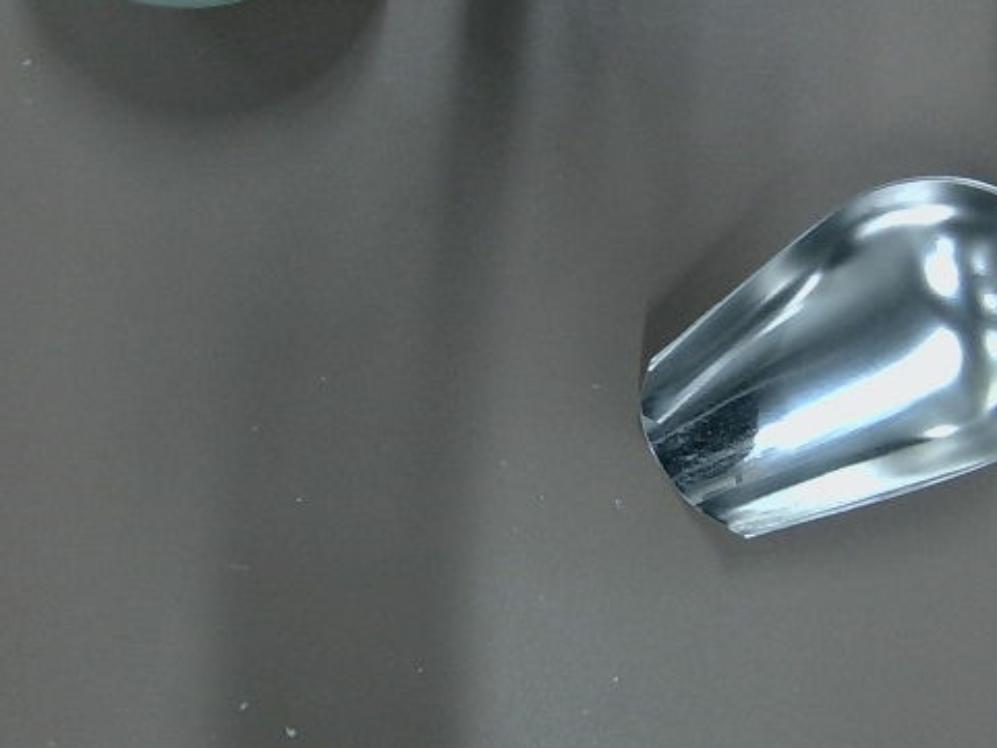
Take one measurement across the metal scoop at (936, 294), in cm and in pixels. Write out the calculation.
Real span ≈ 9.6 cm
Endpoints: (898, 183), (995, 461)
Apparent span = sqrt((995 - 898)^2 + (461 - 183)^2) = 294 px
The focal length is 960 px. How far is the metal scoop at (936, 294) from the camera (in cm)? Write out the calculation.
Distance from the camera = focal length * real span / apparent span = 960 * 9.6 / 294 = 31.3 cm
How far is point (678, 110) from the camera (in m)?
0.35
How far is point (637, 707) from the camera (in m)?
0.34
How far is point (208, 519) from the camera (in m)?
0.34
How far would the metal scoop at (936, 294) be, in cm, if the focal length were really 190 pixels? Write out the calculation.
Distance from the camera = focal length * real span / apparent span = 190 * 9.6 / 294 = 6.2 cm
